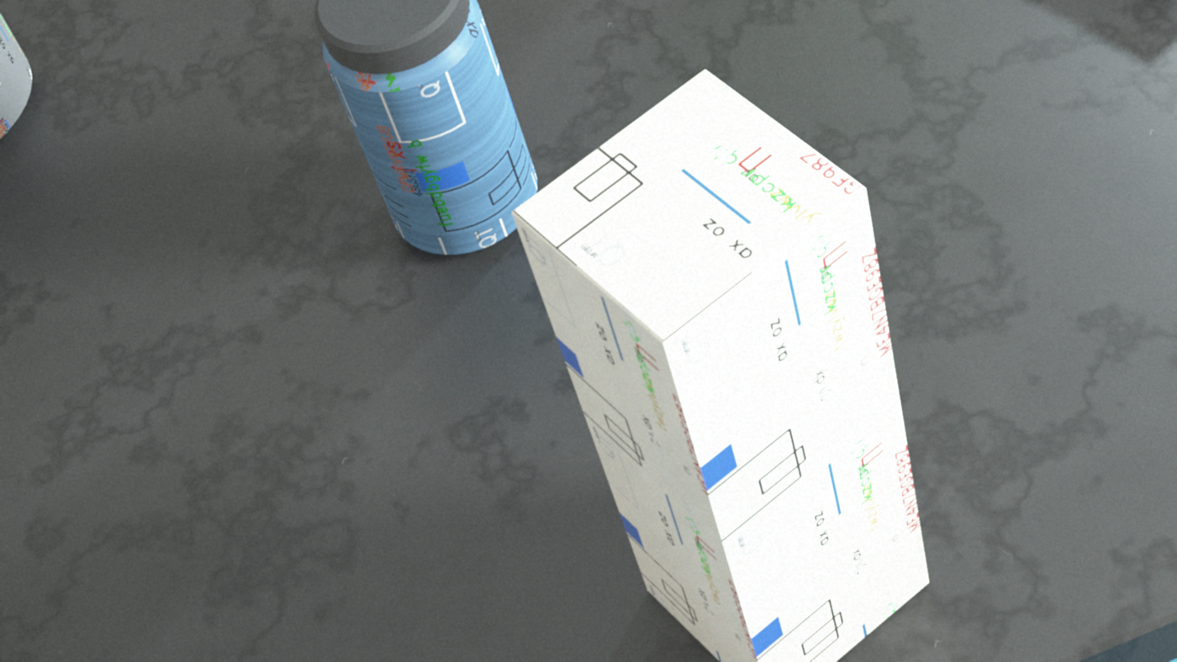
1. Give the range difference of the surface at column 224, row 561 relative to the surface at column 648, row 173. No need to be exact. Write numbers in words.
Twenty-one centimetres.
2. Give me the depth of the box at column 735, row 374. No need to be exact. Write numbers in words.
Fifty-nine centimetres.
3. nearer the camera? the surface at column 569, row 621 or the surface at column 831, row 412
The surface at column 831, row 412.
